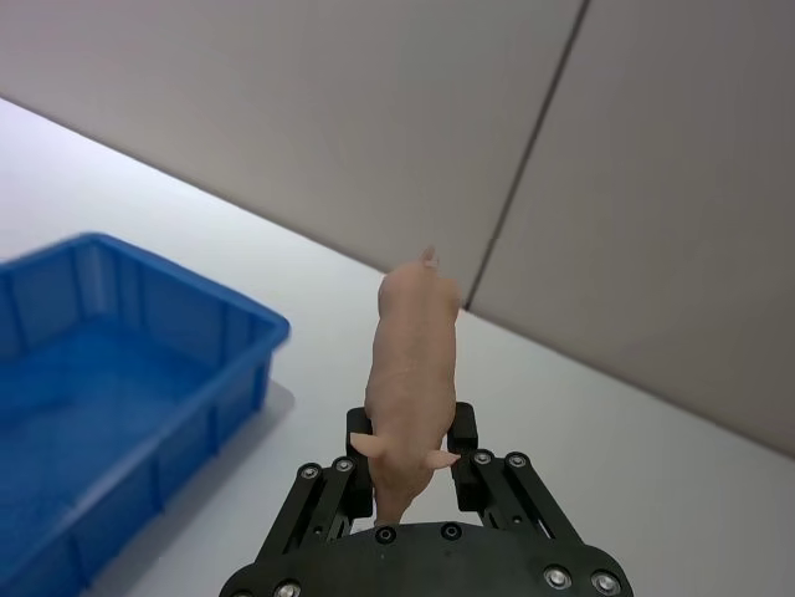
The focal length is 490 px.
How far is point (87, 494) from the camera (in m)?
0.208
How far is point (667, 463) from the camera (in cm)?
41.5
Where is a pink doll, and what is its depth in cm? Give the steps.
Location: (413, 361)
Endpoints: (367, 385), (455, 387)
Apparent size = sqrt((455 - 367)^2 + (387 - 385)^2) = 88 px
Physical size ≈ 2.9 cm
Distance from the camera = focal length * physical size / apparent size = 490 * 2.9 / 88 = 16.1 cm
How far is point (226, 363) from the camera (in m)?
0.363
